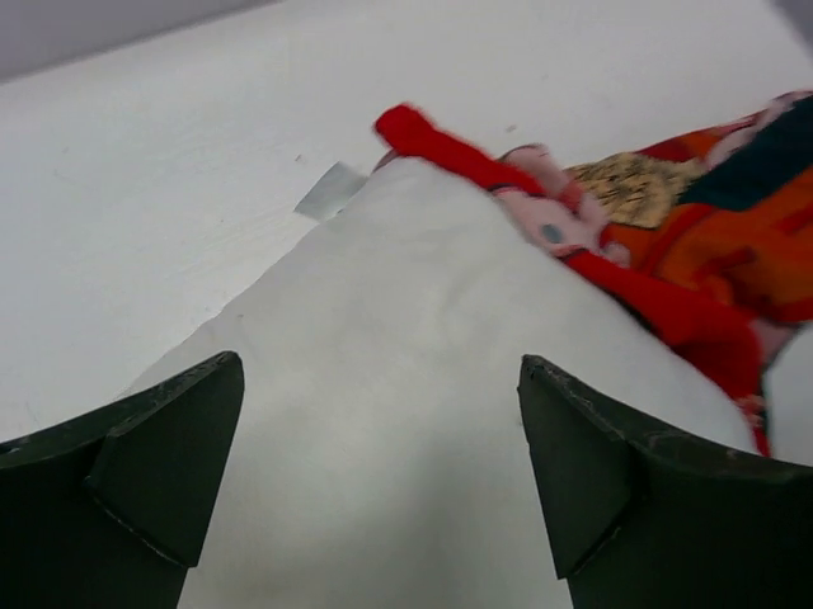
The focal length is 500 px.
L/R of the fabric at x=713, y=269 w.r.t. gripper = right
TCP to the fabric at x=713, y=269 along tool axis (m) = 0.208
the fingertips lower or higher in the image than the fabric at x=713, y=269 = lower
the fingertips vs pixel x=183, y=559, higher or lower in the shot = higher
